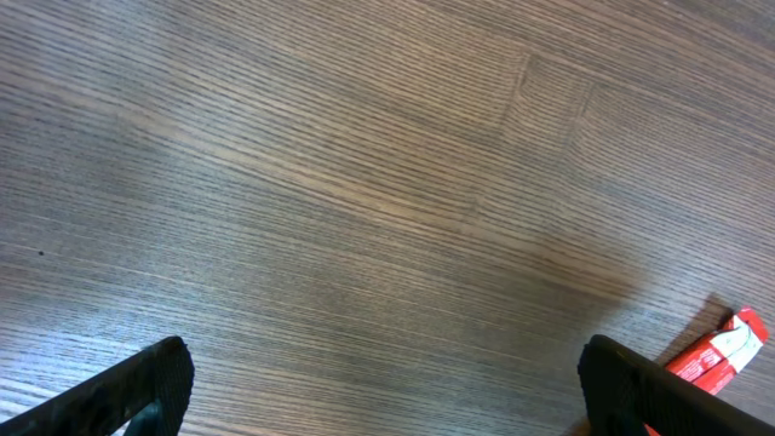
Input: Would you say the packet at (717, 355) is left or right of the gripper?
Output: right
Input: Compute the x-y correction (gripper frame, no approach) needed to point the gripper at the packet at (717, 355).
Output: Shift 18.6cm to the right and 9.4cm down.
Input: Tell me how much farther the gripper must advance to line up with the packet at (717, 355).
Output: The packet at (717, 355): 9.3cm.
